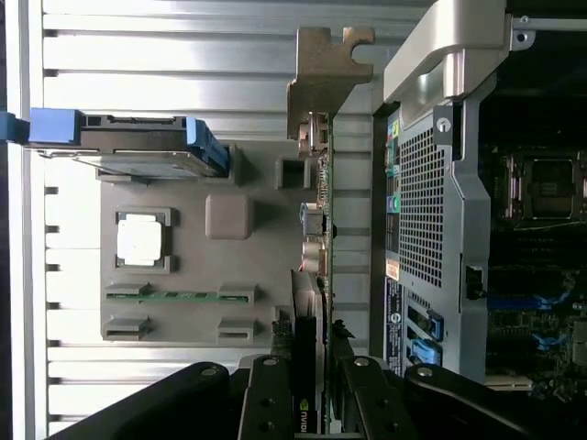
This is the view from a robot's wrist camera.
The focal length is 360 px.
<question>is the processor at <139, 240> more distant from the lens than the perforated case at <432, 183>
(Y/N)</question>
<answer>Y.</answer>
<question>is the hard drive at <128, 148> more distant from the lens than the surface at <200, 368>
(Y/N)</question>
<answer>Y.</answer>
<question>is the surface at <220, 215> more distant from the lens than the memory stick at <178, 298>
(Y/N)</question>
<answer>N.</answer>
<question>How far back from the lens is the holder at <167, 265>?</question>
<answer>0.356 metres.</answer>
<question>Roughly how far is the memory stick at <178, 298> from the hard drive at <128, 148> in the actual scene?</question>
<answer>0.177 metres.</answer>
